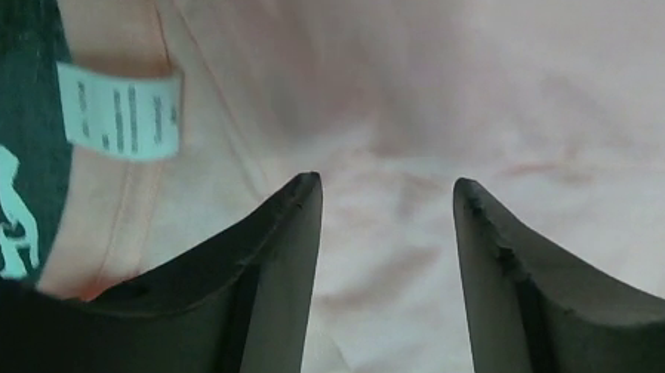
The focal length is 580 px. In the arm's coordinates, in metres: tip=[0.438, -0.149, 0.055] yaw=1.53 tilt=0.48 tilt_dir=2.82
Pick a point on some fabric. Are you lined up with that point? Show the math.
Fabric: pixel (615, 36)
Spot straight below the gripper: (371, 132)
Offset right in the image: about 0.076 m
Offset up in the image: about 0.030 m
Image right, in the arm's axes = (cos(yaw), sin(yaw)) = (cos(1.53), sin(1.53)) = (0.041, 0.999)
Image up, in the arm's axes = (-sin(yaw), cos(yaw)) = (-0.999, 0.041)
Move = offset right * image right + offset up * image up = 0.076 * (0.041, 0.999) + 0.030 * (-0.999, 0.041) = (-0.027, 0.077) m
Target = tip + move = (0.438, -0.149) + (-0.027, 0.077) = (0.411, -0.072) m
Distance to move = sqrt((-0.027)^2 + 0.077^2) = 0.082 m
Lined up (within 0.02 m)? 0.082 >= 0.02, so no
